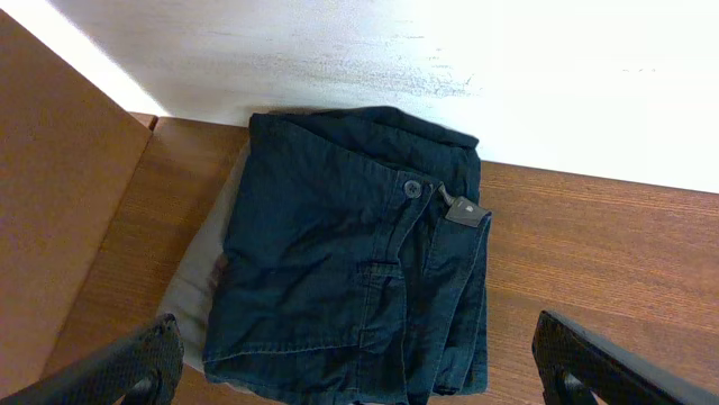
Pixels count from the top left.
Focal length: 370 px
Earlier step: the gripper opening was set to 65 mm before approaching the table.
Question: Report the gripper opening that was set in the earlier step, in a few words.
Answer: 65 mm

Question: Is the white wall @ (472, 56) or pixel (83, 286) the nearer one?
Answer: the white wall @ (472, 56)

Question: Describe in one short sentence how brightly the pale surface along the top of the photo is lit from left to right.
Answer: It is greyish on the left and much brighter, almost washed out, on the right.

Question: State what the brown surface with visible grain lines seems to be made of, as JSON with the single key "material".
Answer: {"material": "wood"}

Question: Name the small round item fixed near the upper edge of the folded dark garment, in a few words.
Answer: A button

